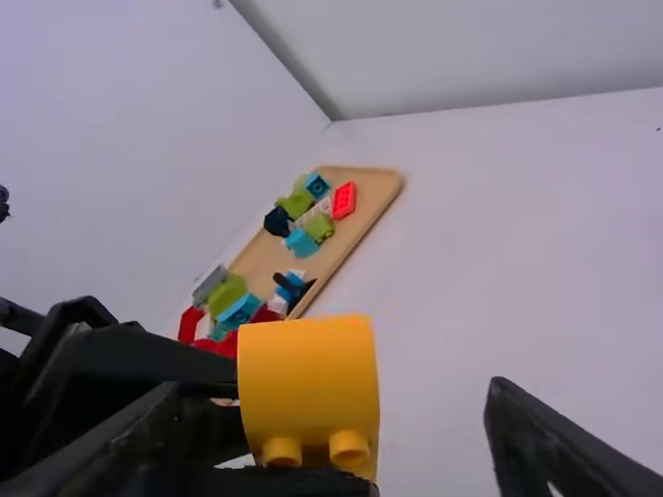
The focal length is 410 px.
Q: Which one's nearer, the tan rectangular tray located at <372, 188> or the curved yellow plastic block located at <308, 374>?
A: The curved yellow plastic block.
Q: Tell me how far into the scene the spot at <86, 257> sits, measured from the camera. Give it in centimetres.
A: Around 69.3 centimetres.
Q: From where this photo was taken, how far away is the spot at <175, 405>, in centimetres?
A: Around 9.1 centimetres.
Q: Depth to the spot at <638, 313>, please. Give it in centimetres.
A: Around 24.8 centimetres.
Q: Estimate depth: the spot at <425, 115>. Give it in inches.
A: Around 24.0 inches.
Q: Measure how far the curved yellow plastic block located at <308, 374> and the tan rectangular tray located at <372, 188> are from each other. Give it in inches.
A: Around 19.4 inches.
